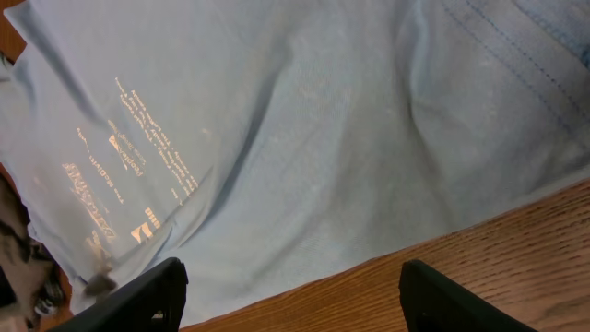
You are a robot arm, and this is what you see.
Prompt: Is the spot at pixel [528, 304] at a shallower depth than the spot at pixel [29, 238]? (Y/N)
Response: Y

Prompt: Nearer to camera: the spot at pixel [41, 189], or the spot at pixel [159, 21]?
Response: the spot at pixel [159, 21]

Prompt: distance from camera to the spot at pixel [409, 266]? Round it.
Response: 9 centimeters

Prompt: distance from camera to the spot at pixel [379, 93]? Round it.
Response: 15 centimeters

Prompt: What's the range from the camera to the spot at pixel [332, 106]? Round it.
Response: 17 centimeters

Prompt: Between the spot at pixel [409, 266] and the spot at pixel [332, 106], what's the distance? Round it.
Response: 10 centimeters

